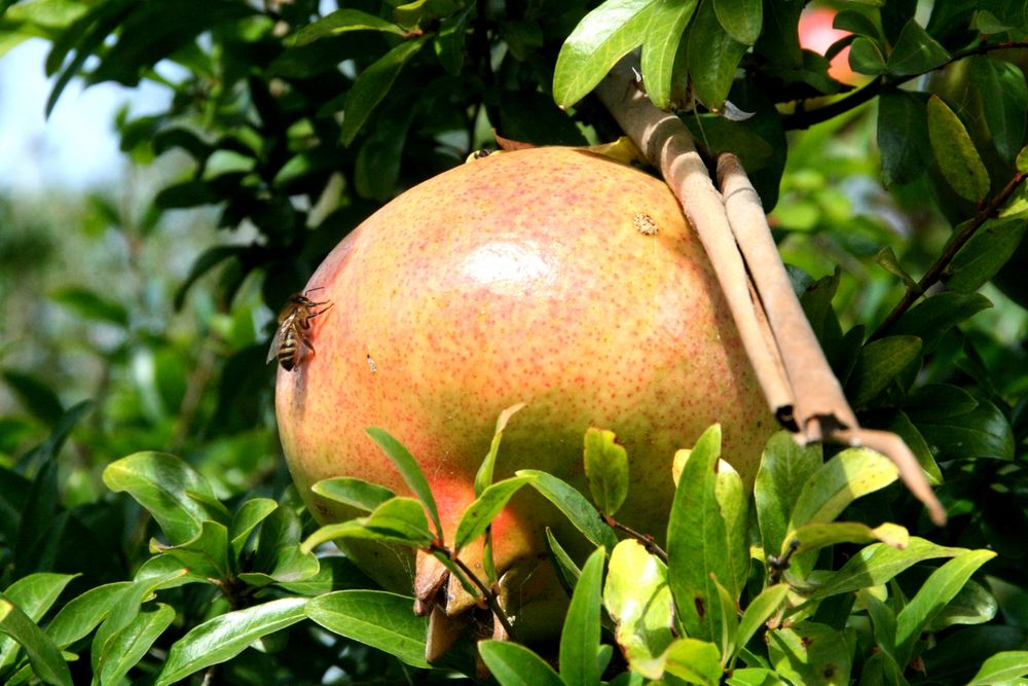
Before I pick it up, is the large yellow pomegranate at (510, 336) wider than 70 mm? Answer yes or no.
Yes
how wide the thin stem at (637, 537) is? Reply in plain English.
About 2 mm, judging by the image.
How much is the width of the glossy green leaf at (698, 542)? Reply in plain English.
It measures about 11 mm.
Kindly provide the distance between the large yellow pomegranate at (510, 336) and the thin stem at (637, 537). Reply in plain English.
The distance is about 47 mm.
